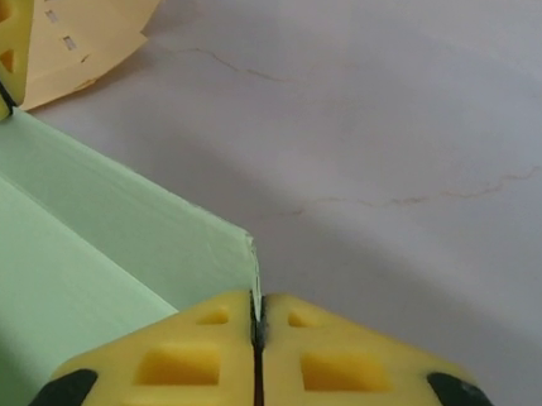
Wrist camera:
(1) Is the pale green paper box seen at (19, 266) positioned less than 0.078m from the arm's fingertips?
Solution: no
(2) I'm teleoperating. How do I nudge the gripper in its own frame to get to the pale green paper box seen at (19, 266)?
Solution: left 0.085m / down 0.046m / forward 0.066m
